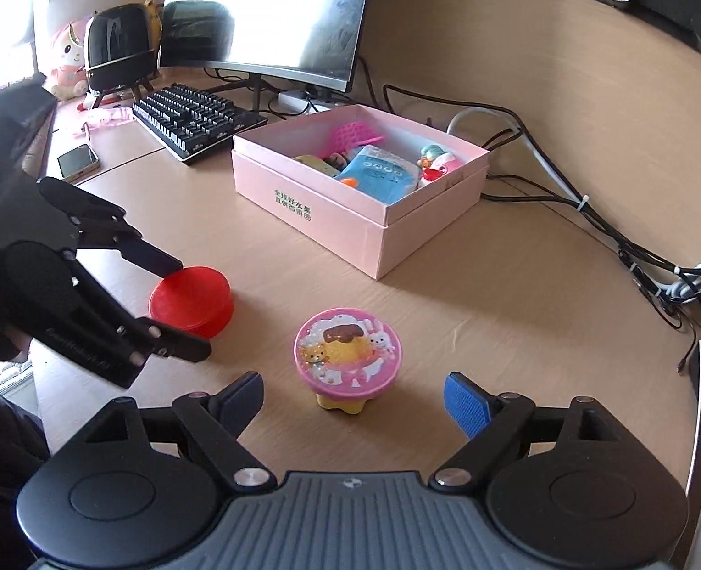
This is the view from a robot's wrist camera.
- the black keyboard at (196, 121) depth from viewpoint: 43 centimeters
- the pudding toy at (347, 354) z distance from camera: 17 centimeters
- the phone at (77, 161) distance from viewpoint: 40 centimeters
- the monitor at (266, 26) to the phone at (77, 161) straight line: 38 centimeters
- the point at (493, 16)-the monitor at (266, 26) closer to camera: the point at (493, 16)
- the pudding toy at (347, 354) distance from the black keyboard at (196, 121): 44 centimeters
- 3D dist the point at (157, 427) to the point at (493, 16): 51 centimeters
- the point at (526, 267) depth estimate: 30 centimeters
